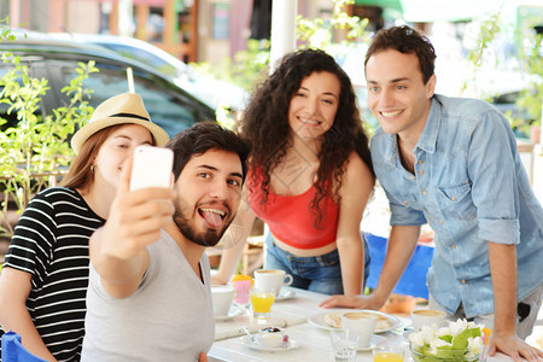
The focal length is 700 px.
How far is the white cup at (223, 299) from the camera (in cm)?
229.3
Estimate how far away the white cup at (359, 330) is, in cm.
202.5
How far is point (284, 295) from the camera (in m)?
2.56
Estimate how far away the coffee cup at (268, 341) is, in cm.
199.3
